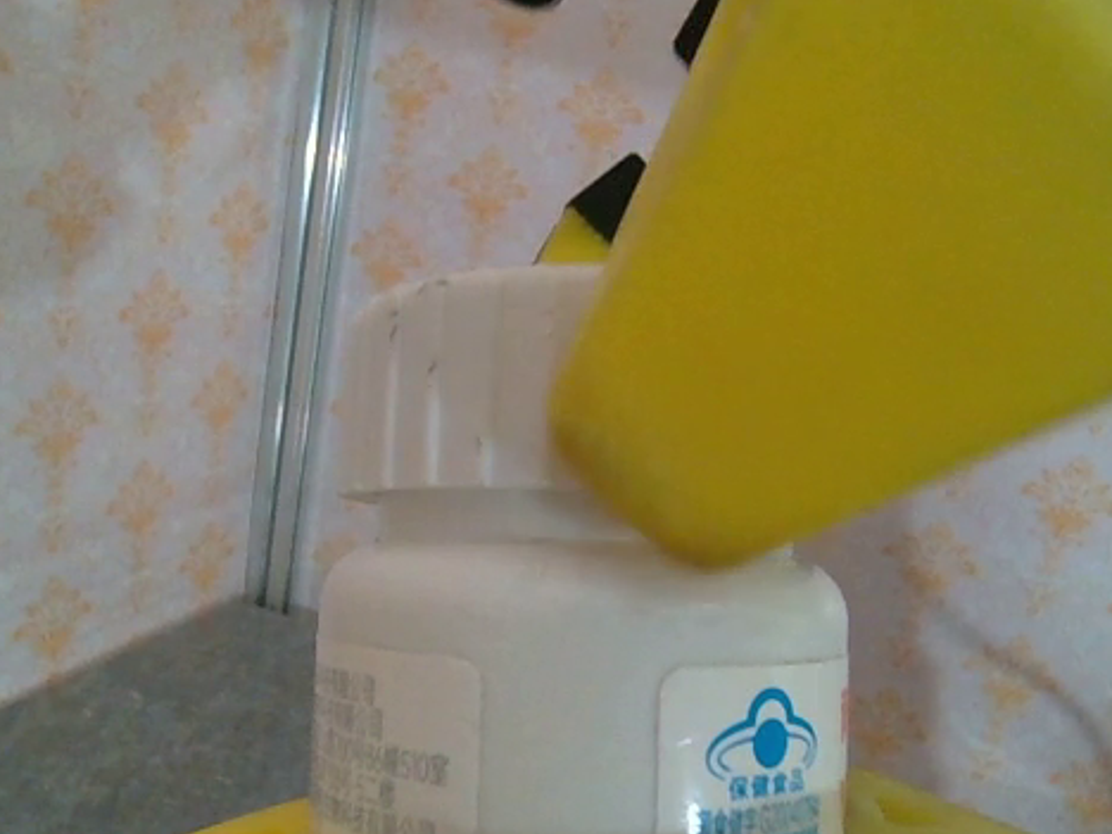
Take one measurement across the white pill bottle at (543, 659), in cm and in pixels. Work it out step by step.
True size ≈ 4.0 cm
Endpoints: (317, 652), (847, 670)
Size in pixels = sqrt((847 - 317)^2 + (670 - 652)^2) = 530 px
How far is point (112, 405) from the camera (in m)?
0.575
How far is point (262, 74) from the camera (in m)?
0.625
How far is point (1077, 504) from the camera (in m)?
0.590
